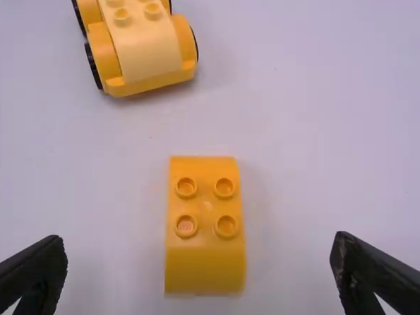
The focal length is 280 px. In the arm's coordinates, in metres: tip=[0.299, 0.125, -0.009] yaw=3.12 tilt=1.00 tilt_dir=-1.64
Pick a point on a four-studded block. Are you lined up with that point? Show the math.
Four-studded block: pixel (206, 225)
Spot straight below the gripper: (195, 256)
Gap right in the image ≈ 0.005 m
Gap up in the image ≈ 0.012 m
Image right, in the arm's axes = (cos(yaw), sin(yaw)) = (cos(3.12), sin(3.12)) = (-1.000, 0.022)
Image up, in the arm's axes = (-sin(yaw), cos(yaw)) = (-0.022, -1.000)
Move = gap right · image right + gap up · image up = 0.005 · (-1.000, 0.022) + 0.012 · (-0.022, -1.000) = (-0.005, -0.012) m
Goal = tip + move = (0.299, 0.125) + (-0.005, -0.012) = (0.294, 0.113) m
Distance to move = √((-0.005)² + (-0.012)²) = 0.013 m
Lined up (within 0.02 m)? 0.013 < 0.02, so yes
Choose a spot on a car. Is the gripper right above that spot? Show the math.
Car: pixel (138, 33)
Spot straight below the gripper: (195, 256)
Gap right in the image ≈ -0.029 m
Gap up in the image ≈ 0.102 m
Image right, in the arm's axes = (cos(yaw), sin(yaw)) = (cos(3.12), sin(3.12)) = (-1.000, 0.022)
Image up, in the arm's axes = (-sin(yaw), cos(yaw)) = (-0.022, -1.000)
Move = gap right · image right + gap up · image up = -0.029 · (-1.000, 0.022) + 0.102 · (-0.022, -1.000) = (0.027, -0.103) m
Goal = tip + move = (0.299, 0.125) + (0.027, -0.103) = (0.326, 0.022) m
Distance to move = √(0.027² + (-0.103)²) = 0.106 m
Lined up (within 0.02 m)? 0.106 ≥ 0.02, so no
